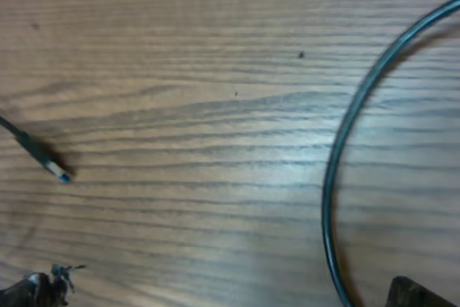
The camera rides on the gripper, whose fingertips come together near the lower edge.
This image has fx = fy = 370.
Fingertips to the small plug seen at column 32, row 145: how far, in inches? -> 8 in.
